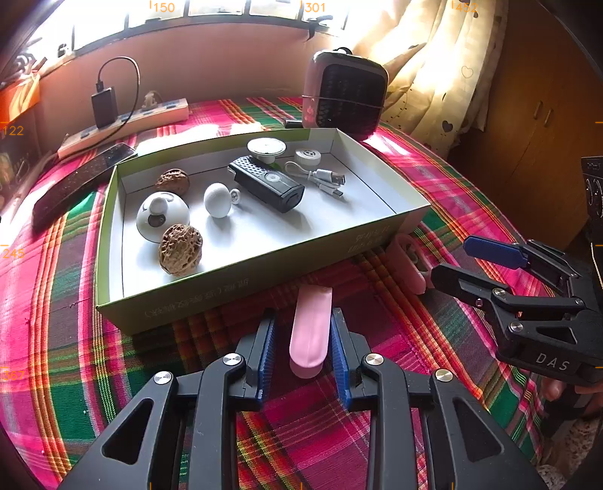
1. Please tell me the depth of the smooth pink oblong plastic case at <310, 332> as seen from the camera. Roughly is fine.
It's 10 cm away.
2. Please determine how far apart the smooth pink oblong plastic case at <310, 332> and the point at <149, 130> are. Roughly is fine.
roughly 37 cm
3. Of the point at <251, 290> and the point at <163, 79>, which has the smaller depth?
The point at <251, 290> is closest.
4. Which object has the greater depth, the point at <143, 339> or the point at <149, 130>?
The point at <149, 130> is more distant.
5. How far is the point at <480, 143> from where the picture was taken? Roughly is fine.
The depth is 66 cm.
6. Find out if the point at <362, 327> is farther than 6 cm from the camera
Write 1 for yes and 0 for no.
1
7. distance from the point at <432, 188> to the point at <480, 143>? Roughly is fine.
Just about 78 cm.
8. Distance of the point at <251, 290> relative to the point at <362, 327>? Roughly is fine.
~7 cm
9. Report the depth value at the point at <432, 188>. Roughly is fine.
It's about 27 cm away.
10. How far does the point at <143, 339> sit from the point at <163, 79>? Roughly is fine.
I'd say 53 cm.
